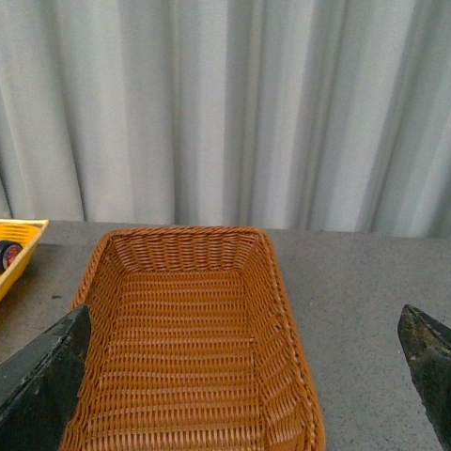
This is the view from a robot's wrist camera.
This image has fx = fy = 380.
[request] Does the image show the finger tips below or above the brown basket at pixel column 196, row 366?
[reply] Above.
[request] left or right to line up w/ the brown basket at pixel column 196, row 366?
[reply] Left.
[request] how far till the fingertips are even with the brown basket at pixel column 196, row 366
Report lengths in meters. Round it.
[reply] Roughly 0.20 m.
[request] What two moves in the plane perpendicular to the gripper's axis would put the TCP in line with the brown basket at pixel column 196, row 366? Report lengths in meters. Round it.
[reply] Left 0.02 m, down 0.26 m.
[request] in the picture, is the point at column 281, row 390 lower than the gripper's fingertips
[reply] Yes.
